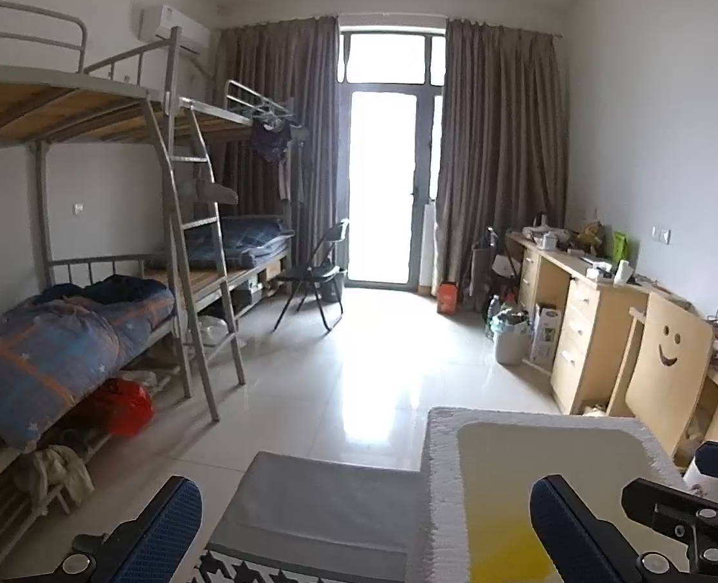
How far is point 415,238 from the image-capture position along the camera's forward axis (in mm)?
3651

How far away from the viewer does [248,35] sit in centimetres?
318.1

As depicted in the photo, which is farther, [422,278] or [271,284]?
[422,278]

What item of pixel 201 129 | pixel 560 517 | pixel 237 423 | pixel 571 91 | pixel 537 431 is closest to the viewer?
pixel 560 517

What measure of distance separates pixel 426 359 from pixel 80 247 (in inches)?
90.70

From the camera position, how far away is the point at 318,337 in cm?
264.8

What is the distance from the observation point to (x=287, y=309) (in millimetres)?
3099

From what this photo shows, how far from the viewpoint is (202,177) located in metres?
1.726

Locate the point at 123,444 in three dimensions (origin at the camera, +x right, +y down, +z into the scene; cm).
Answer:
(-101.3, 60.6, 139.3)

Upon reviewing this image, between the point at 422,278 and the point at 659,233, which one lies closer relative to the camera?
the point at 659,233

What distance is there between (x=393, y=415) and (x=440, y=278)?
75.24 inches

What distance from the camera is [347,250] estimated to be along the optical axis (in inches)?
147.05

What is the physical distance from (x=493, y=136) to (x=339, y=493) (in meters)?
3.475

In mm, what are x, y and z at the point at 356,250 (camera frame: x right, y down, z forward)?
(-21, -388, 3753)

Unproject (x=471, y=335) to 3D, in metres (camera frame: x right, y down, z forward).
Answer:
(0.807, 0.305, 2.784)

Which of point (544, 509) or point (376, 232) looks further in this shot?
point (376, 232)

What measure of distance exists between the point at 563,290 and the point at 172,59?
2444 millimetres

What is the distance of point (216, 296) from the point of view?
203.2cm

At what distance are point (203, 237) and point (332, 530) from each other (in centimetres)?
297.5

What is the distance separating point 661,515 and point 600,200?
9.849 feet

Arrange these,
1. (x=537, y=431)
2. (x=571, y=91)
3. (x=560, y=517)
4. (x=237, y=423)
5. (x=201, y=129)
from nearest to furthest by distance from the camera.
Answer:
(x=560, y=517)
(x=537, y=431)
(x=237, y=423)
(x=201, y=129)
(x=571, y=91)

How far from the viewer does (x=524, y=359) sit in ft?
7.723

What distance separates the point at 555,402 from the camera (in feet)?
6.253
